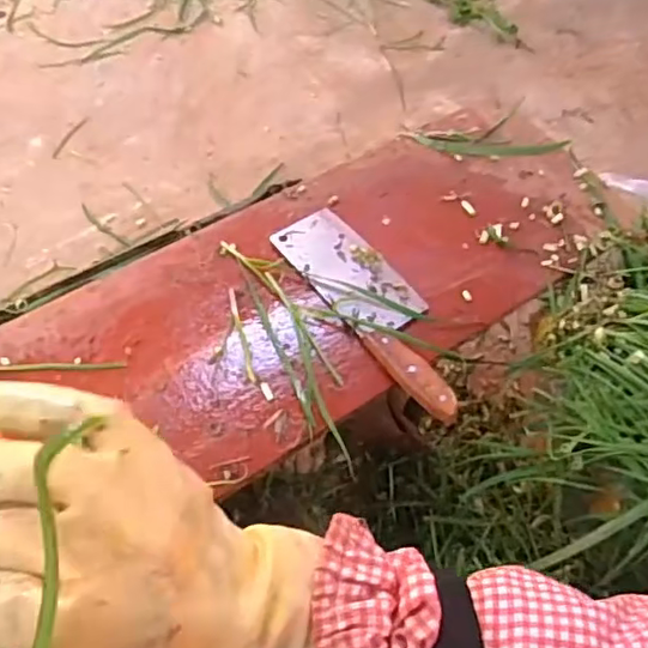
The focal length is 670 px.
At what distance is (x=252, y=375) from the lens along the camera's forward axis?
0.651m

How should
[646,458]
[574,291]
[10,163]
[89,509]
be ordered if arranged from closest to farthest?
1. [89,509]
2. [646,458]
3. [574,291]
4. [10,163]

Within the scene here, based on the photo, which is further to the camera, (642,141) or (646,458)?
(642,141)

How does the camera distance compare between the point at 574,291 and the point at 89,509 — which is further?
the point at 574,291

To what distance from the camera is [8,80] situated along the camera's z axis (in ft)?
5.036

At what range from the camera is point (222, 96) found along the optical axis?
1.483m

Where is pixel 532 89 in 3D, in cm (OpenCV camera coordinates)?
(48.0, -54.1, 151.1)

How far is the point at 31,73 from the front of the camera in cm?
155.1

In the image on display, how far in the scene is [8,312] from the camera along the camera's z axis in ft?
2.408

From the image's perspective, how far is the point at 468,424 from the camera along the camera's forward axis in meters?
0.992

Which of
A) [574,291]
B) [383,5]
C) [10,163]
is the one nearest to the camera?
[574,291]

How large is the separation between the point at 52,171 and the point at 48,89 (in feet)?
0.902

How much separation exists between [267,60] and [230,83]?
0.117m

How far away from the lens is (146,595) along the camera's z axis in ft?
0.705

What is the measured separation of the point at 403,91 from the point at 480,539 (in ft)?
3.436

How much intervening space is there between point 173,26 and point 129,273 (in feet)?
3.735

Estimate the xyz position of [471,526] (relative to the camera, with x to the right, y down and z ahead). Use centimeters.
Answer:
(19.1, 26.2, 86.3)

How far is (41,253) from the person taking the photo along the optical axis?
122.1 cm

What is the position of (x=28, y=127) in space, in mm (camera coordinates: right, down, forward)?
(-607, -406, 1433)

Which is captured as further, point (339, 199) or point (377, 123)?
point (377, 123)

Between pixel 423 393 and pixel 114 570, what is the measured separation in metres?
0.433

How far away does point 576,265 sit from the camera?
0.733 metres

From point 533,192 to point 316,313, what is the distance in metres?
0.310
